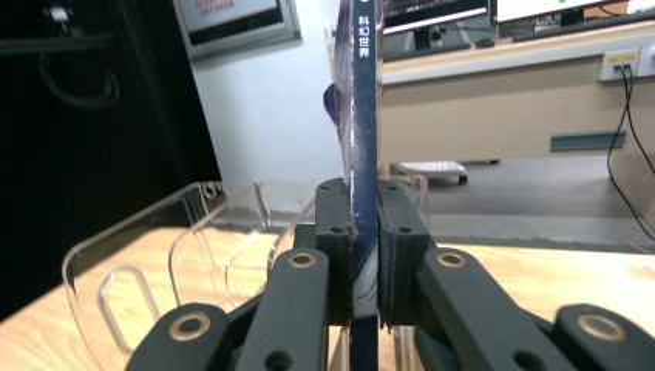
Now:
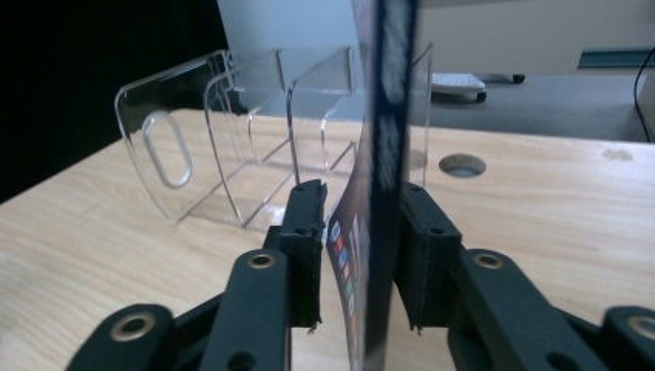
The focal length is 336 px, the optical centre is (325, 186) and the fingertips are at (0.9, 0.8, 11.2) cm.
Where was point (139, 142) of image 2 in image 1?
[91, 300]
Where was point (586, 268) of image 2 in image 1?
out of view
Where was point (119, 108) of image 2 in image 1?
[68, 270]
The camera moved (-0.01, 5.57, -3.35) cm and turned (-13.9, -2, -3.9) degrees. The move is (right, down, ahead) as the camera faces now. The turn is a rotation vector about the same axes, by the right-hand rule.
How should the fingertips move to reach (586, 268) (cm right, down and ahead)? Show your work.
Same point in image 1: out of view, so can't triangulate
Estimated depth ≈ 24.5 cm
Right of the camera ≈ 19.2 cm
Down from the camera ≈ 6.0 cm
From the fingertips = (right, down, depth) - fingertips = (19.2, 6.0, 24.5) - (0.9, 0.8, 11.2) = (18.3, 5.2, 13.3) cm
Is that point where the fingertips would close? no
